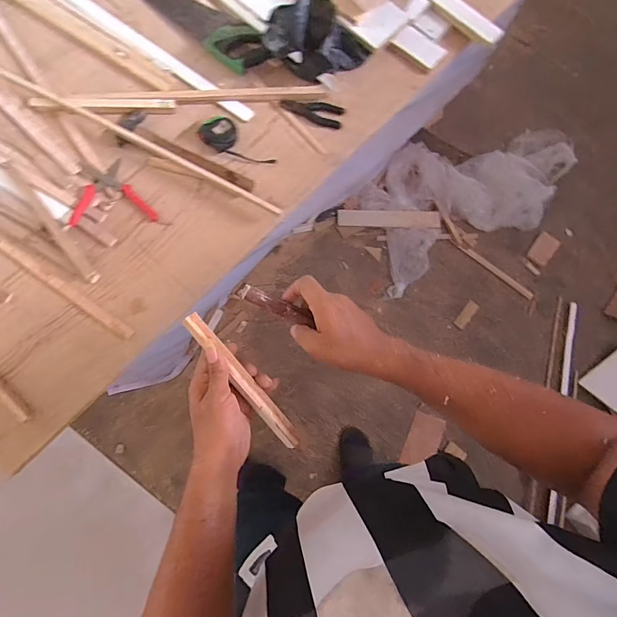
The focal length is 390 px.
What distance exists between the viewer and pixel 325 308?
0.453m

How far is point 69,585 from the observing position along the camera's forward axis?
1237 millimetres

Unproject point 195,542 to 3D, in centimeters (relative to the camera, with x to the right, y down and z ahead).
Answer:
(-11.3, 23.4, 39.4)

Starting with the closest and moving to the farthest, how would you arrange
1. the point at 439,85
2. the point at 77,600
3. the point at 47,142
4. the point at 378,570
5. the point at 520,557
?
1. the point at 520,557
2. the point at 378,570
3. the point at 47,142
4. the point at 77,600
5. the point at 439,85

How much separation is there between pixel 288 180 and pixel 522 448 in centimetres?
69.4

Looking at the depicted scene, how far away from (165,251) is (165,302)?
0.109 meters

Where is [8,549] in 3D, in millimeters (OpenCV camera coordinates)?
(-894, 718, 1176)

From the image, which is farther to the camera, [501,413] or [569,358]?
[569,358]

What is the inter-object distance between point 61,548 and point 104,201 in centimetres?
113.4

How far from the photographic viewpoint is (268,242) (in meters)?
1.632

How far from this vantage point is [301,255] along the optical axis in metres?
1.675

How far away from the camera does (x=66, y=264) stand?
2.566ft

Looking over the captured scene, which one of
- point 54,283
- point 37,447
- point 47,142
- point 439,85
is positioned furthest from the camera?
point 439,85

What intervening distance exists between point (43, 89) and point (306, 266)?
1.023 metres

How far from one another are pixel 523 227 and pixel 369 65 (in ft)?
3.816

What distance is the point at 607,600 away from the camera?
23.2 centimetres

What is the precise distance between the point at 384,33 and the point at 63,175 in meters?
0.790

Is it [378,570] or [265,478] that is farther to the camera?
[265,478]

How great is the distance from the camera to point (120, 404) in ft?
4.946

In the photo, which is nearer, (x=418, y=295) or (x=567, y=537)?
(x=567, y=537)

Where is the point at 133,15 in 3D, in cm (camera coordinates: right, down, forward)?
(-42.6, -71.6, 96.3)

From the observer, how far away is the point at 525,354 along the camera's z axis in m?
1.641

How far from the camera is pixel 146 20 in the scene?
959 millimetres
